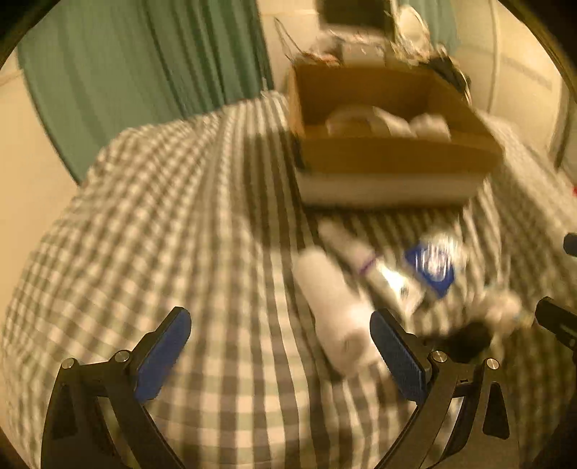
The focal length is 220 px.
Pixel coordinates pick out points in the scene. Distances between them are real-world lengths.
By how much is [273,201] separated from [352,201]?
8.0 centimetres

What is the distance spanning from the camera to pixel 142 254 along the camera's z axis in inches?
5.72

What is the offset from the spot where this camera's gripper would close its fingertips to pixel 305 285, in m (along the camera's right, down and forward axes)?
(0.019, -0.005, 0.035)

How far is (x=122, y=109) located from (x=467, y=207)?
4.528 ft

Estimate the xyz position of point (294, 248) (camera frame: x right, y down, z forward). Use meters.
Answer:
(0.013, 0.002, 0.206)

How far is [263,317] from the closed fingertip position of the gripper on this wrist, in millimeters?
20

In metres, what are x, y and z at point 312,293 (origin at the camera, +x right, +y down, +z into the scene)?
(0.023, 0.034, 0.158)

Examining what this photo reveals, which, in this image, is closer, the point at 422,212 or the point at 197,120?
the point at 422,212

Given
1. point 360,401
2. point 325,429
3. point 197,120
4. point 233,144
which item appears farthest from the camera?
point 197,120

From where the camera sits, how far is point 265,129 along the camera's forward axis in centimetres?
30.8

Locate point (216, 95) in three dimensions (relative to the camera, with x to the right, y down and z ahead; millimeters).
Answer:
(-617, -1450, 1704)

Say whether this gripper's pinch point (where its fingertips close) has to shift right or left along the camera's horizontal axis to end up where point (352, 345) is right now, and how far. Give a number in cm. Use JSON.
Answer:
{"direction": "right", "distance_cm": 4.4}

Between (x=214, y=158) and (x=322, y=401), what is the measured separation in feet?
0.86

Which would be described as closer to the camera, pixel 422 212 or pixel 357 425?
pixel 357 425

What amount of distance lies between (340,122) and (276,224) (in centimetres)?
15.9

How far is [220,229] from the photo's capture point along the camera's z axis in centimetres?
17.5

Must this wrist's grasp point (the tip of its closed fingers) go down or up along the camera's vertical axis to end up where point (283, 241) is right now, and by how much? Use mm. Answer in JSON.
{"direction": "up", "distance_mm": 39}

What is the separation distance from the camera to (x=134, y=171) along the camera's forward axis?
0.17 meters

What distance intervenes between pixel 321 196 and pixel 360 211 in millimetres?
54

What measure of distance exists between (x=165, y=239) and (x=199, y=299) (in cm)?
7.2

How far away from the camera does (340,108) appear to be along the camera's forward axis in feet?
0.91

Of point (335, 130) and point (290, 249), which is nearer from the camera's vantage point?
point (290, 249)

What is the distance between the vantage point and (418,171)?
0.511 ft

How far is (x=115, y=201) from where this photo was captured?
150mm

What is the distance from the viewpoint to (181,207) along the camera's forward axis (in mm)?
207

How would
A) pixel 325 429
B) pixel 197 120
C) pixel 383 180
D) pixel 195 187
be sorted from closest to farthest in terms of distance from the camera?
pixel 325 429 → pixel 383 180 → pixel 195 187 → pixel 197 120

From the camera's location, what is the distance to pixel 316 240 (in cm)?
21.2
